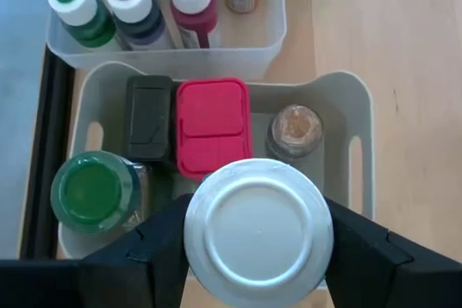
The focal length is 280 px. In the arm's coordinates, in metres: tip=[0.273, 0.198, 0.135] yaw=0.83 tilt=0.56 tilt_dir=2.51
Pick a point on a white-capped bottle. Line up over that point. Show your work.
White-capped bottle: pixel (258, 226)
Going straight down, the gripper lands at: (251, 206)
Gap right in the image ≈ 0.002 m
Gap up in the image ≈ -0.006 m
Image right, in the arm's axes = (cos(yaw), sin(yaw)) = (cos(0.83), sin(0.83)) = (0.675, 0.738)
Image up, in the arm's axes = (-sin(yaw), cos(yaw)) = (-0.738, 0.675)
Move = gap right × image right + gap up × image up = 0.002 × (0.675, 0.738) + (-0.006) × (-0.738, 0.675) = (0.006, -0.003) m
Target = tip + move = (0.273, 0.198) + (0.006, -0.003) = (0.279, 0.195) m
Distance to move = √(0.006² + (-0.003)²) = 0.007 m
Lined up already (within 0.02 m)? 0.007 < 0.02, so yes
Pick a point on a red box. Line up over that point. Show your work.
Red box: pixel (212, 116)
Going straight down, the gripper lands at: (251, 206)
Gap right in the image ≈ -0.022 m
Gap up in the image ≈ 0.058 m
Image right, in the arm's axes = (cos(yaw), sin(yaw)) = (cos(0.83), sin(0.83)) = (0.675, 0.738)
Image up, in the arm's axes = (-sin(yaw), cos(yaw)) = (-0.738, 0.675)
Move = gap right × image right + gap up × image up = -0.022 × (0.675, 0.738) + 0.058 × (-0.738, 0.675) = (-0.058, 0.023) m
Target = tip + move = (0.273, 0.198) + (-0.058, 0.023) = (0.215, 0.221) m
Distance to move = √((-0.058)² + 0.023²) = 0.062 m
Lined up already (within 0.02 m)? 0.062 ≥ 0.02, so no
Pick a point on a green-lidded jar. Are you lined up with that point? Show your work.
Green-lidded jar: pixel (95, 190)
Going straight down, the gripper lands at: (251, 206)
Gap right in the image ≈ -0.080 m
Gap up in the image ≈ 0.011 m
Image right, in the arm's axes = (cos(yaw), sin(yaw)) = (cos(0.83), sin(0.83)) = (0.675, 0.738)
Image up, in the arm's axes = (-sin(yaw), cos(yaw)) = (-0.738, 0.675)
Move = gap right × image right + gap up × image up = -0.080 × (0.675, 0.738) + 0.011 × (-0.738, 0.675) = (-0.062, -0.052) m
Target = tip + move = (0.273, 0.198) + (-0.062, -0.052) = (0.211, 0.146) m
Distance to move = √((-0.062)² + (-0.052)²) = 0.081 m
Lined up (within 0.02 m)? 0.081 ≥ 0.02, so no
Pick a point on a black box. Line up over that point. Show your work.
Black box: pixel (147, 116)
Going straight down, the gripper lands at: (251, 206)
Gap right in the image ≈ -0.064 m
Gap up in the image ≈ 0.059 m
Image right, in the arm's axes = (cos(yaw), sin(yaw)) = (cos(0.83), sin(0.83)) = (0.675, 0.738)
Image up, in the arm's axes = (-sin(yaw), cos(yaw)) = (-0.738, 0.675)
Move = gap right × image right + gap up × image up = -0.064 × (0.675, 0.738) + 0.059 × (-0.738, 0.675) = (-0.087, -0.007) m
Target = tip + move = (0.273, 0.198) + (-0.087, -0.007) = (0.186, 0.191) m
Distance to move = √((-0.087)² + (-0.007)²) = 0.087 m
Lined up already (within 0.02 m)? 0.087 ≥ 0.02, so no
